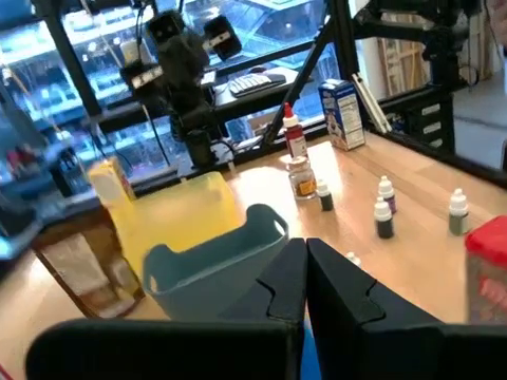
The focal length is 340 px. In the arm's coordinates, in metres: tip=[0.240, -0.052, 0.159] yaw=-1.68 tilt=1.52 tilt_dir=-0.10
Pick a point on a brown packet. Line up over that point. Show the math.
Brown packet: pixel (78, 263)
Going straight down, the gripper lands: below the image
Error right in the image ≈ -0.242 m
Error up in the image ≈ 0.210 m
Image right, in the arm's axes = (cos(yaw), sin(yaw)) = (cos(-1.68), sin(-1.68)) = (-0.109, -0.994)
Image up, in the arm's axes = (-sin(yaw), cos(yaw)) = (0.994, -0.109)
Move = error right × image right + error up × image up = -0.242 × (-0.109, -0.994) + 0.210 × (0.994, -0.109) = (0.235, 0.218) m
Target = tip + move = (0.240, -0.052) + (0.235, 0.218) = (0.475, 0.166) m
Distance to move = √(0.235² + 0.218²) = 0.321 m
Lined up already (within 0.02 m)? 0.321 ≥ 0.02, so no
